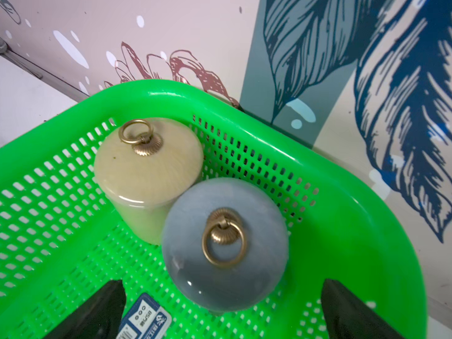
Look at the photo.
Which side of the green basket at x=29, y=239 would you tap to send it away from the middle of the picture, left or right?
right

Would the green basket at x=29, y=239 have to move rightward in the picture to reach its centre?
yes

